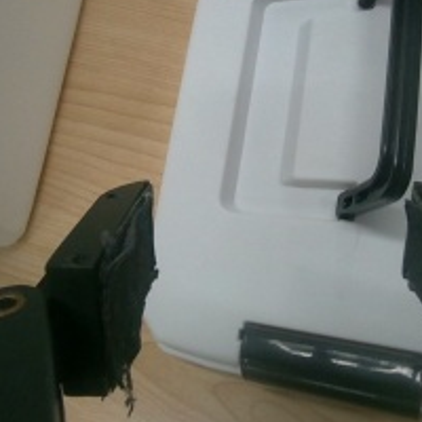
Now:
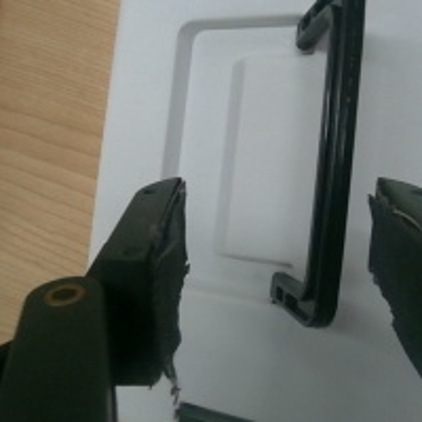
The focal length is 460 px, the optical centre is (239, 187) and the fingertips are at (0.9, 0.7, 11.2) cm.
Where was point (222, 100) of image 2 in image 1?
[290, 55]
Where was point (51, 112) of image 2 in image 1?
[126, 89]
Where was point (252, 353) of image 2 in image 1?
[316, 268]
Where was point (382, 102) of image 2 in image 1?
out of view
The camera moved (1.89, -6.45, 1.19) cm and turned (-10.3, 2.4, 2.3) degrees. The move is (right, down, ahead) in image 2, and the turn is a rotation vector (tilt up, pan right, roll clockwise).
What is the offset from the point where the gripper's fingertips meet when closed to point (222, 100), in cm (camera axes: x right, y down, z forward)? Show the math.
Same point in image 1: (290, 55)
Lens distortion: small
With the camera's turn undone = (290, 55) rotated by (10.3, -2.4, -2.3) degrees = (266, -42)
Disparity in y = -42 - 100 = -142 px
Pixels from centre = -42 - 187 = -229 px
Depth = (focal length * move down - pixels from centre * move ahead) / disparity = (460 * (-6.45) - (-229) * 1.19) / (-142) = (-2967 - (-272.51)) / (-142) = -2694.49 / (-142) = 19.0 cm
Right of the camera = (x - centre x) * depth / focal length = (222 - 239) * 19.0 / 460 = -0.7 cm
Down from the camera = (y - centre y) * depth / focal length = (100 - 187) * 19.0 / 460 = -3.6 cm
Offset = (right, down, depth) - fingertips = (-0.7, -3.6, 19.0) - (0.9, 0.7, 11.2) = (-1.6, -4.3, 7.8) cm
Between the fingers? no
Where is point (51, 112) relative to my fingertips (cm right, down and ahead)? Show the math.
Same point in image 1: (126, 89)
Lens distortion: small
With the camera's turn undone = (126, 89) rotated by (10.3, -2.4, -2.3) degrees = (92, 2)
Disparity in y = 2 - 112 = -110 px
Pixels from centre = 2 - 187 = -185 px
Depth = (focal length * move down - pixels from centre * move ahead) / disparity = (460 * (-6.45) - (-185) * 1.19) / (-110) = (-2967 - (-220.15)) / (-110) = -2746.85 / (-110) = 25.0 cm
Right of the camera = (x - centre x) * depth / focal length = (51 - 239) * 25.0 / 460 = -10.2 cm
Down from the camera = (y - centre y) * depth / focal length = (112 - 187) * 25.0 / 460 = -4.1 cm
Offset = (right, down, depth) - fingertips = (-10.2, -4.1, 25.0) - (0.9, 0.7, 11.2) = (-11.1, -4.8, 13.8) cm
Between the fingers? no
